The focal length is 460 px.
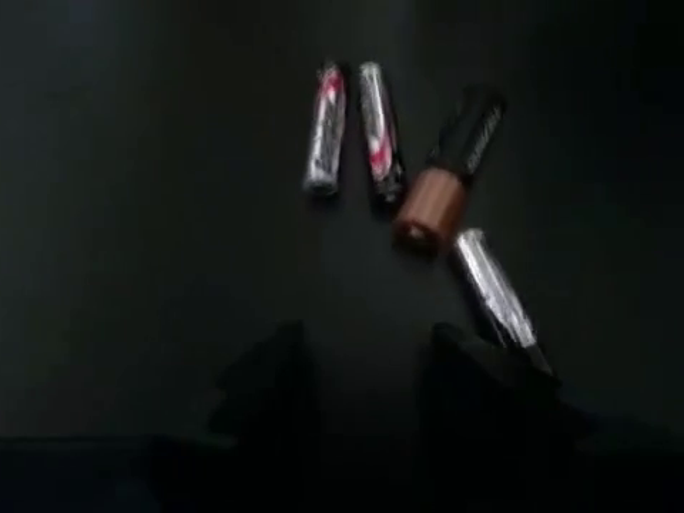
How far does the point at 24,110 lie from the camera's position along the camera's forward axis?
15.2cm

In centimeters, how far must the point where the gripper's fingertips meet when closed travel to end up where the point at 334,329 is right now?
1.4

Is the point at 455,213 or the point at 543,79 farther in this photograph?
the point at 543,79

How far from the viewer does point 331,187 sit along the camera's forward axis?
0.13 meters

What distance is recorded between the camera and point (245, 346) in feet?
0.40

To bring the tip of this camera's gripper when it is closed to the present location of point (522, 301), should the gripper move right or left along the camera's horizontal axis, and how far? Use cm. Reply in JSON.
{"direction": "right", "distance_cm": 4.1}

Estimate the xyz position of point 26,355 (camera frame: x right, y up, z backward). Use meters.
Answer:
(-0.087, -0.027, -0.122)

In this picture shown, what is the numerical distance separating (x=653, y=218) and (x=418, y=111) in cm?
7.2

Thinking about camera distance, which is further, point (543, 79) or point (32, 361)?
point (543, 79)

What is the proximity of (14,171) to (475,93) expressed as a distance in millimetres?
145

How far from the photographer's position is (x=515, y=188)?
5.22 inches

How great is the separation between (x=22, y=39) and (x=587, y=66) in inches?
7.70

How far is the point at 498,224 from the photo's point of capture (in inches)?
5.08

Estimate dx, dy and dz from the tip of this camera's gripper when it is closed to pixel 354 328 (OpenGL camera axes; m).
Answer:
(-0.003, 0.001, -0.011)

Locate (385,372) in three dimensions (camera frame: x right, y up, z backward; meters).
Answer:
(0.011, -0.029, -0.116)

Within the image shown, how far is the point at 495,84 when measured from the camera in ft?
0.48

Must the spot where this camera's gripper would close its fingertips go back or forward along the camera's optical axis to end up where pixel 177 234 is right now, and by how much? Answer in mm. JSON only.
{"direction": "forward", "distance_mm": 23}

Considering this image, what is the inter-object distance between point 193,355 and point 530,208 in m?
0.10

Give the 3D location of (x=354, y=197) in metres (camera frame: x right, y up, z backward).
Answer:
(0.003, 0.017, -0.134)

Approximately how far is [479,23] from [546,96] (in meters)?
0.04

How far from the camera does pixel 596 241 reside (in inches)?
4.96

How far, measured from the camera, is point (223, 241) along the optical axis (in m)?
0.13

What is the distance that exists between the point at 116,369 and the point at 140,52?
4.29 inches

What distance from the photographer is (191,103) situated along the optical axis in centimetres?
14.9
